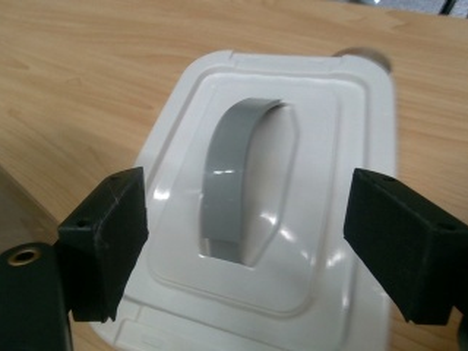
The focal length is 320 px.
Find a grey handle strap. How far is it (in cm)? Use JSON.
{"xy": [234, 176], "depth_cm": 17.0}
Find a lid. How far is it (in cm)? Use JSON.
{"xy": [285, 192], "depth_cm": 20.5}
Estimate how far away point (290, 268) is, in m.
0.182
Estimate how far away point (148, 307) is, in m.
0.184
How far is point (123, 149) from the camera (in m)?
0.255
